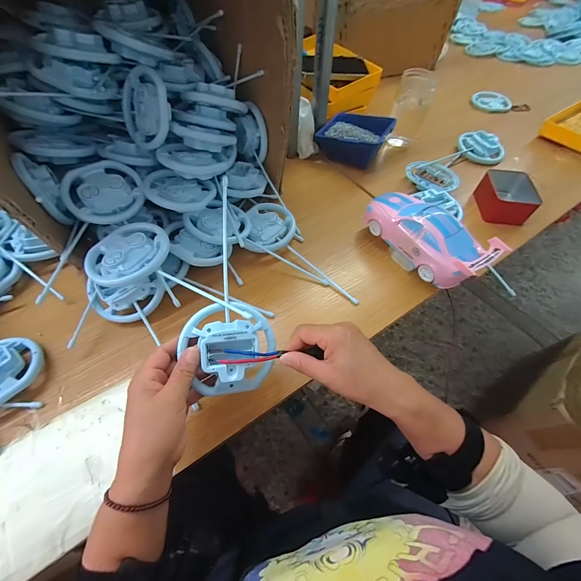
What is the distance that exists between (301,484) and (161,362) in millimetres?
866

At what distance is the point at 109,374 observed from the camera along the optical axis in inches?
15.04

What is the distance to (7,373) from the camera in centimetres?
34.8

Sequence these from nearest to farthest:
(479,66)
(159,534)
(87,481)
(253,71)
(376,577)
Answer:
(376,577) → (159,534) → (87,481) → (253,71) → (479,66)

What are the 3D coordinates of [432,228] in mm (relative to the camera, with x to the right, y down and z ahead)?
(200, -88, 400)

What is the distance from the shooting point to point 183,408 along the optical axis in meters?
0.268

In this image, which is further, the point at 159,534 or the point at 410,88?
the point at 410,88

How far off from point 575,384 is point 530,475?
1.900 feet

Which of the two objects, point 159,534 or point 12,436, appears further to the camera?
point 12,436

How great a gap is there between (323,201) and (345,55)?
400 mm

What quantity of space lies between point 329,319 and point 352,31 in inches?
32.06

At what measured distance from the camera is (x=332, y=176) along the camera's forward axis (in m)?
0.612

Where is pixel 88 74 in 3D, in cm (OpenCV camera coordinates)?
(-28.3, -30.2, 39.8)

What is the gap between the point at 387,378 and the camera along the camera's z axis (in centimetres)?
27.1

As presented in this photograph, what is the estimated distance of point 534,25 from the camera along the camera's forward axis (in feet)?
3.605

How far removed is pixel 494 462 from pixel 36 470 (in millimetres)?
472

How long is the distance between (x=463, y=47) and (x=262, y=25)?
1018 mm

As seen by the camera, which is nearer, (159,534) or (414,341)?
(159,534)

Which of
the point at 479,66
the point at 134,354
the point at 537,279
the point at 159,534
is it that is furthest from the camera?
the point at 537,279

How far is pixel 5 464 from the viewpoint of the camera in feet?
1.041

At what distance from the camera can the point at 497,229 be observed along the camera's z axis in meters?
0.528

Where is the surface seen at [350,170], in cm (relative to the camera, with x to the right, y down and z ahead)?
(13.4, -26.5, 62.9)

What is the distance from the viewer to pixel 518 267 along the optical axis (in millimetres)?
1307
